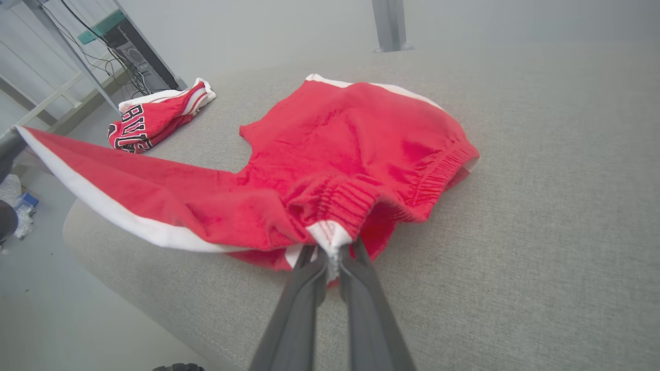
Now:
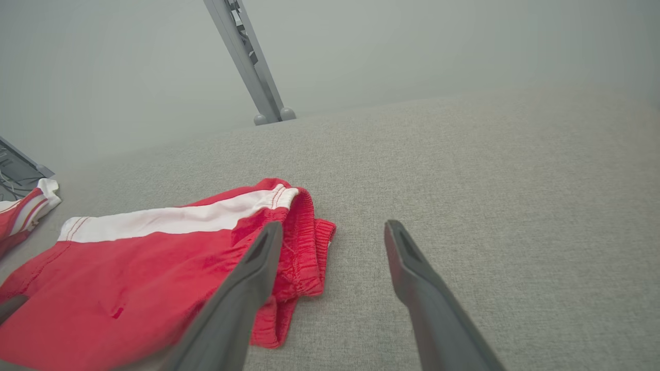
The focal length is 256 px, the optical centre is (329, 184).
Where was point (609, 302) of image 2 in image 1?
out of view
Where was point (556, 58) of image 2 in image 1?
out of view
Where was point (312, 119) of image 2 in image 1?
[454, 47]
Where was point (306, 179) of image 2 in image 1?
[452, 96]
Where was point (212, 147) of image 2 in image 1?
[348, 64]
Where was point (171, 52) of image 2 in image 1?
out of view
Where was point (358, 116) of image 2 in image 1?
[508, 47]
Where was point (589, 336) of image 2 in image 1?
out of view
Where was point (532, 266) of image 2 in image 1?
out of view
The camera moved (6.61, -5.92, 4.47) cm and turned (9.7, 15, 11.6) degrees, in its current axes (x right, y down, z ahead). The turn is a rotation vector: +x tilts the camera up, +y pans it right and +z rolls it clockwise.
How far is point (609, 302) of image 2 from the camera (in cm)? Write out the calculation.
In image 1: out of view, so can't triangulate
Depth ~ 14.0 cm
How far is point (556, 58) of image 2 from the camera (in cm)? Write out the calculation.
In image 1: out of view, so can't triangulate
Depth ~ 51.6 cm
